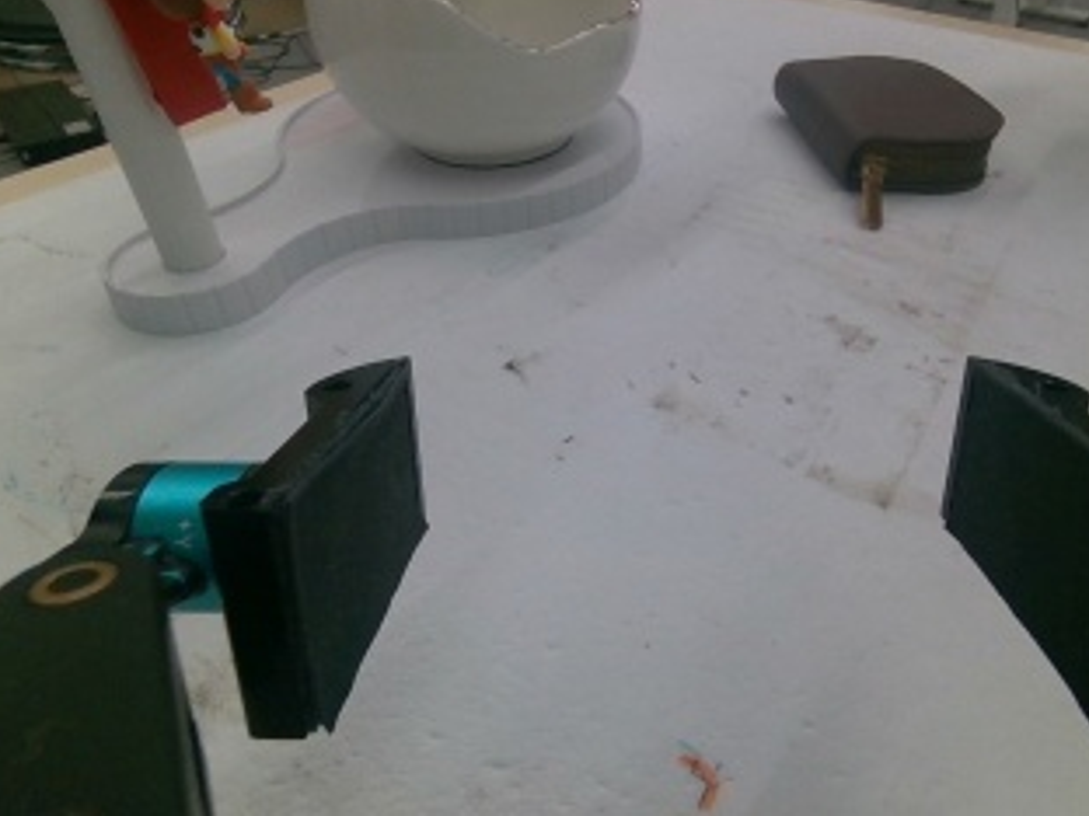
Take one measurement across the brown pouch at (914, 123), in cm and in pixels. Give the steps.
Physical size ≈ 9.6 cm
Edge pixels: (794, 123), (1003, 123)
Apparent size = 1003 - 794 = 209 px
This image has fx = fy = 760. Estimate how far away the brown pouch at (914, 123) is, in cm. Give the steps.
Distance = focal length × physical size / apparent size = 760 × 9.6 / 209 = 34.9 cm
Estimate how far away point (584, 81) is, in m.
0.30
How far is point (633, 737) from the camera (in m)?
0.16
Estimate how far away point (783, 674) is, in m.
0.17
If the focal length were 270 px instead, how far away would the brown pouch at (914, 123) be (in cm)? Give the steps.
Distance = focal length × physical size / apparent size = 270 × 9.6 / 209 = 12.4 cm
